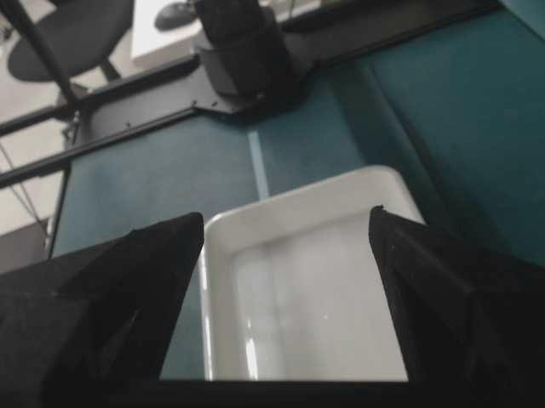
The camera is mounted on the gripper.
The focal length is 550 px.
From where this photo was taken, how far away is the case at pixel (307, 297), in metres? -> 0.520 metres, roughly.
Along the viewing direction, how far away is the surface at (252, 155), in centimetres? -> The depth is 69.4 centimetres.
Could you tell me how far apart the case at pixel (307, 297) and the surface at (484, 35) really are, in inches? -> Close to 17.4 inches.
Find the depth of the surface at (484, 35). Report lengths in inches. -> It's 28.3 inches away.
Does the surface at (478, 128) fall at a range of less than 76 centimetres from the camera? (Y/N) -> Y
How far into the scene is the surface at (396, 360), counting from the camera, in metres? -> I'd estimate 0.451 metres.
